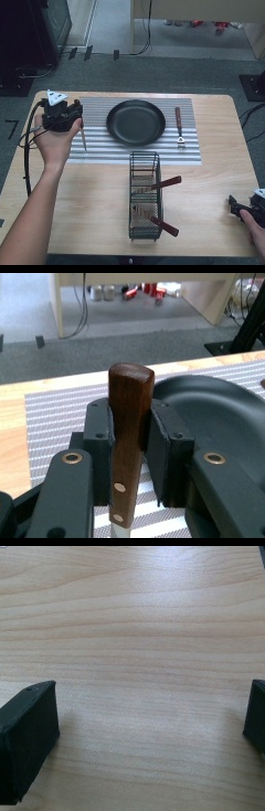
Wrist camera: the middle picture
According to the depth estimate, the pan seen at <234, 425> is 36.0 cm from the camera.
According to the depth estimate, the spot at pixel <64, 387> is 37.8 cm from the camera.
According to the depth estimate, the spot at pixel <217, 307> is 196.6 cm from the camera.
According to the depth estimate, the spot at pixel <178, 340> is 181.7 cm from the camera.
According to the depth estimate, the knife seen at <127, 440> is 9.9 cm from the camera.
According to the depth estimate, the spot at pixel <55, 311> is 167.1 cm from the camera.
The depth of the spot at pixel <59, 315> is 162.8 cm.
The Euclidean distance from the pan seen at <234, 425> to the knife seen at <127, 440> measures 29.7 cm.
